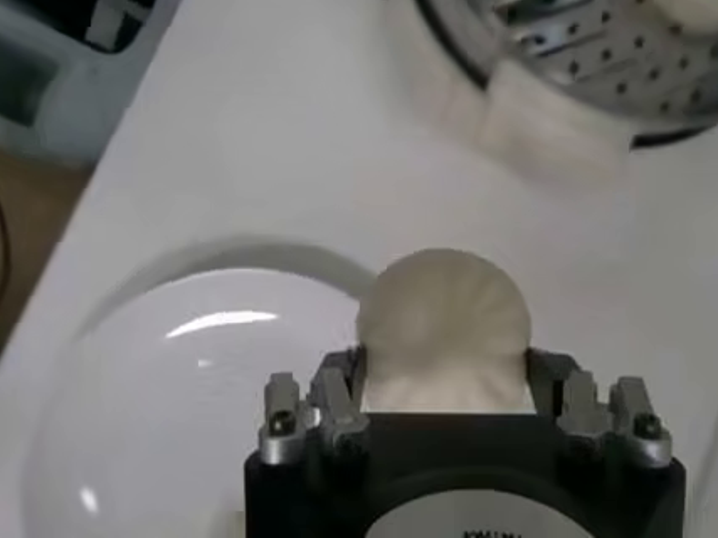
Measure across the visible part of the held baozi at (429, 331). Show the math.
Physical size ≈ 7.4 cm
Edges: (357, 331), (530, 331)
Apparent size = 530 − 357 = 173 px
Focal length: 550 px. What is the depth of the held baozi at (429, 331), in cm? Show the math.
Distance = focal length × physical size ÷ apparent size = 550 × 7.4 ÷ 173 = 23.5 cm
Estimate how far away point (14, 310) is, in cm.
110.4
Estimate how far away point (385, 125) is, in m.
0.480
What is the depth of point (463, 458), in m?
0.144
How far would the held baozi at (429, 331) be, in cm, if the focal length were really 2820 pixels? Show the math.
Distance = focal length × physical size ÷ apparent size = 2820 × 7.4 ÷ 173 = 120.6 cm
